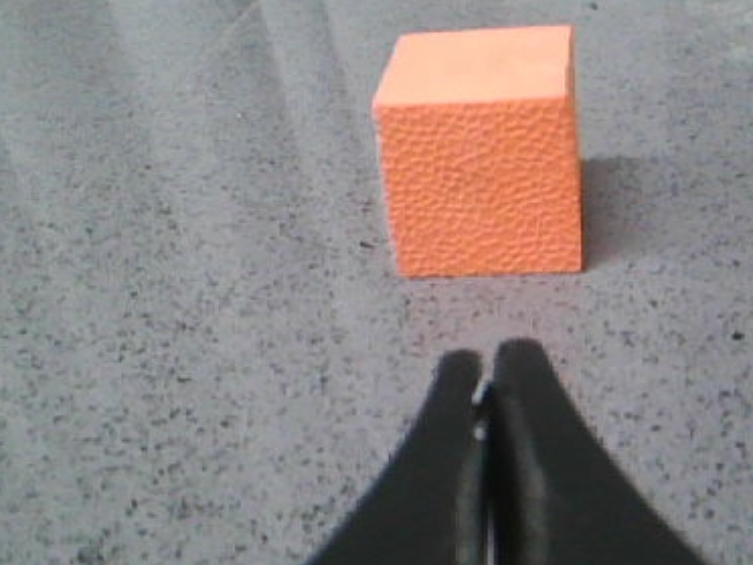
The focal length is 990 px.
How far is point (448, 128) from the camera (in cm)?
28.9
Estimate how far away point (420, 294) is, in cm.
30.5
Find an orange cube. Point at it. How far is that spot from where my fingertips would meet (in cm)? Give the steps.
Where the fingertips would meet: at (512, 422), depth ≈ 11.7 cm
Orange cube: at (474, 106), depth ≈ 28.5 cm
Ahead = object depth - fingertip depth = 28.5 - 11.7 = 16.8 cm
Right of the fingertips ≈ -0.7 cm
Down from the fingertips ≈ -4.4 cm
Straight-line distance = √(ahead² + right² + down²) = √(16.8² + (-0.7)² + (-4.4)²) = 17.4 cm
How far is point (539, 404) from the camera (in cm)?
9.6
